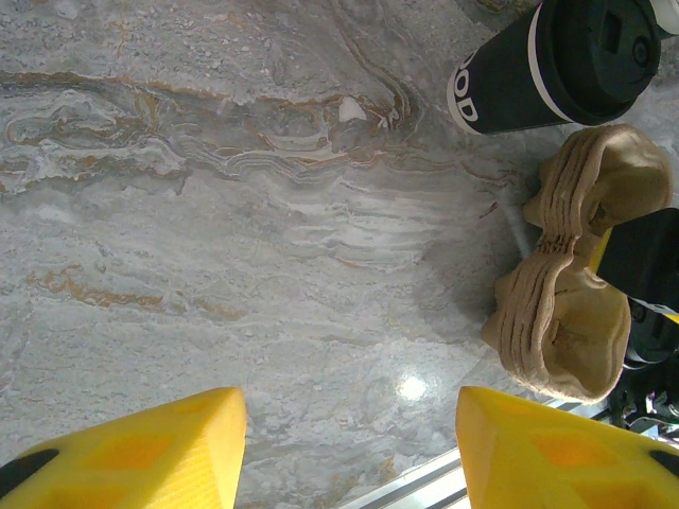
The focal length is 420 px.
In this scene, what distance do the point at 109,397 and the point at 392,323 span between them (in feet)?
0.652

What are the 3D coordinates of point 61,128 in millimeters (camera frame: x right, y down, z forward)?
(-162, -72, 235)

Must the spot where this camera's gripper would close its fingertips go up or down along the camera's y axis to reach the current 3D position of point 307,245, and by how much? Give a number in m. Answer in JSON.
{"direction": "up", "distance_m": 0.042}

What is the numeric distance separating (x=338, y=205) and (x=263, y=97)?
0.090 meters

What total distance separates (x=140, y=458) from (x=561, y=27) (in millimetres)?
277

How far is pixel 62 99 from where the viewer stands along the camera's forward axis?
23.4cm

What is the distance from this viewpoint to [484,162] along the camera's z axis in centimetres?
35.5

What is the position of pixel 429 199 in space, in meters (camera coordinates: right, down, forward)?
(0.068, -0.044, 0.335)

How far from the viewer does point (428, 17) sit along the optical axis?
12.83 inches

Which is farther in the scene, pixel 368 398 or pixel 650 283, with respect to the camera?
pixel 368 398

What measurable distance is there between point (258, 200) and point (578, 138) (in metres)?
0.244

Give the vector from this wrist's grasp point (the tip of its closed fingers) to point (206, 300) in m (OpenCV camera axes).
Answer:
(-0.092, -0.005, 0.178)

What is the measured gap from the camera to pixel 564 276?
31.9 centimetres

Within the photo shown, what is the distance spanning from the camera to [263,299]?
0.286 metres

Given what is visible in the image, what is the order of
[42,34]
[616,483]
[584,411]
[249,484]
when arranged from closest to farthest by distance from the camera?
[616,483] → [42,34] → [249,484] → [584,411]

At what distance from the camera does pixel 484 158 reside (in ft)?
1.165

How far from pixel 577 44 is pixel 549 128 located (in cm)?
16.6

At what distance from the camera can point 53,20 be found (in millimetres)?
231

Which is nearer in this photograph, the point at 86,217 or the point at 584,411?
the point at 86,217

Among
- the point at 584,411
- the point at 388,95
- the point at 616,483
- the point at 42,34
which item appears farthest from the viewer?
the point at 584,411

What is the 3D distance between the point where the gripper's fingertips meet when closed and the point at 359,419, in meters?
0.246

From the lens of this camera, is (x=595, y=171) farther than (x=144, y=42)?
Yes

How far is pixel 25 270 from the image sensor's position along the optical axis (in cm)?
23.2

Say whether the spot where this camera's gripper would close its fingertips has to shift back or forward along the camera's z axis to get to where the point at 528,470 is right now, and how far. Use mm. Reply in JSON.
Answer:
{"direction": "back", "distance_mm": 34}

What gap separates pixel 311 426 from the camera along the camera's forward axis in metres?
0.306

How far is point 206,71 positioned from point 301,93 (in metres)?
0.064

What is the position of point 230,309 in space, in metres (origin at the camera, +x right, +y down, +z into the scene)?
(-0.076, 0.036, 0.278)
